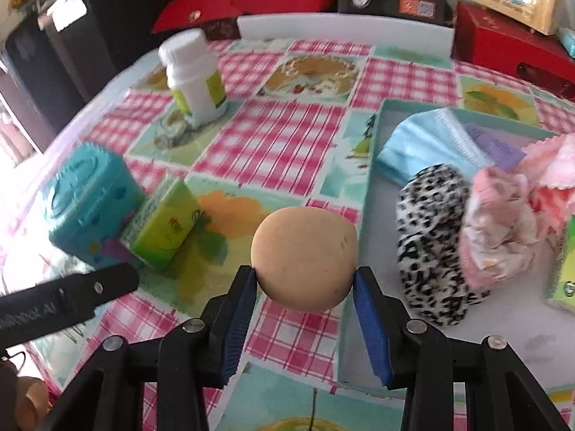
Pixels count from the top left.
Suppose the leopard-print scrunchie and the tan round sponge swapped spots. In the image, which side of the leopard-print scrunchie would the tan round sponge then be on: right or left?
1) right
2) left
1) right

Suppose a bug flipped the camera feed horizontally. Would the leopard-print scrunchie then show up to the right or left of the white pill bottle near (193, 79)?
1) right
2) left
2) left

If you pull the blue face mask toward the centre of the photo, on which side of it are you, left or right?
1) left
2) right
1) left

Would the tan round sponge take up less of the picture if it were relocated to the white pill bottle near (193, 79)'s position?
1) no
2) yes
2) yes

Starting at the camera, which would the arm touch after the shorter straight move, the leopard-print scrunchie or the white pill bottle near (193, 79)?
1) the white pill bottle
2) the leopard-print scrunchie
2) the leopard-print scrunchie

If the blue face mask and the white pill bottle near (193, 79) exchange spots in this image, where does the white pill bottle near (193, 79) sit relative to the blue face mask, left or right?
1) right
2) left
1) right

